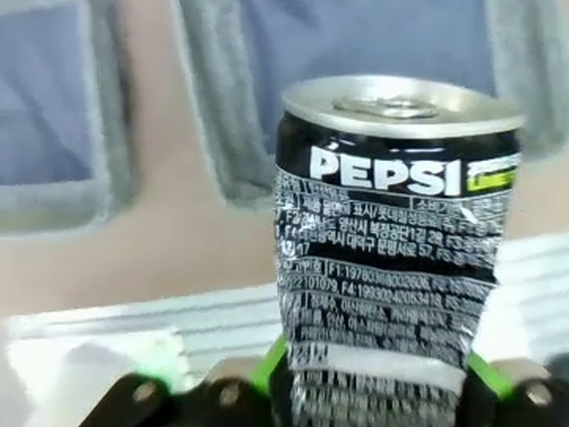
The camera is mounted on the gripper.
**distance from camera to the black can at pixel (397, 243)? Tell me briefly.**
Its depth is about 4.0in.

**distance from camera to point (497, 123)? Tell me briefly.**
Its depth is about 3.8in.

**distance from camera to point (152, 27)? Tell me briefly.**
Its depth is about 18.4in.

**distance from camera to point (334, 421)? Tell me briefly.**
Its depth is about 4.6in.

**distance from camera to point (115, 325)? Tell me briefly.**
Its depth is about 27.7in.

**distance from camera to point (401, 391)? Tell me briefly.**
Its depth is about 4.4in.

**In this picture, how far from the camera is point (297, 224)? Tell me briefly.**
Depth: 4.2in.

